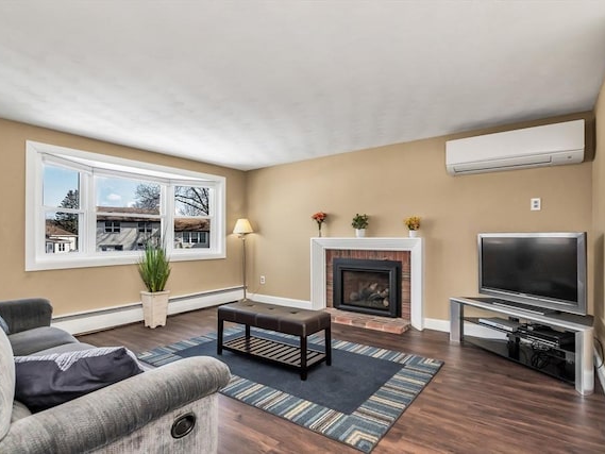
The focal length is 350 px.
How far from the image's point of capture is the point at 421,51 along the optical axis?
229 cm

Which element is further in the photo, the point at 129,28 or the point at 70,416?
the point at 129,28

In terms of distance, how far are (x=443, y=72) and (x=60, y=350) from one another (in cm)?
320

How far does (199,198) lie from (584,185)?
5093mm

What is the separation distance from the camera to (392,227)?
182 inches

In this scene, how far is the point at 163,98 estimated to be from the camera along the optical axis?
307cm

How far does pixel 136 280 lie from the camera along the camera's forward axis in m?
4.77

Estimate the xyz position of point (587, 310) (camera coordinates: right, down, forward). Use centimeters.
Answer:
(255, 75, 306)

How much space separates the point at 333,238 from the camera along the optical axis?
5.03 m

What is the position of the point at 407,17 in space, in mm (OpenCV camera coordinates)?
(589, -1169, 1930)

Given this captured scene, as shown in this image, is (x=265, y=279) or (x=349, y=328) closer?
(x=349, y=328)

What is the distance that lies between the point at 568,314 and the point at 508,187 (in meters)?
1.44

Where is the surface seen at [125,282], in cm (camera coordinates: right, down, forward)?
(-233, 73, 465)

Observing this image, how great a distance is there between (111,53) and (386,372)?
3.16 m

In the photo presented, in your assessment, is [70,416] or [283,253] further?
[283,253]

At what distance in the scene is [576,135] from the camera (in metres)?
3.10

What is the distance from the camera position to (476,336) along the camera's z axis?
3.86 m

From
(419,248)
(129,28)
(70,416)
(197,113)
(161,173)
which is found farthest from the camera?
(161,173)

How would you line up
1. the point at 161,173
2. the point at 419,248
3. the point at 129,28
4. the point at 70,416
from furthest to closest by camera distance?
the point at 161,173 → the point at 419,248 → the point at 129,28 → the point at 70,416

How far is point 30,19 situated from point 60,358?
1868mm

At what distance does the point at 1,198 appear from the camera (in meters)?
3.59

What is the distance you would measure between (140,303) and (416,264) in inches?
145

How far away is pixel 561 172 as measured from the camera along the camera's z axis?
3451 mm
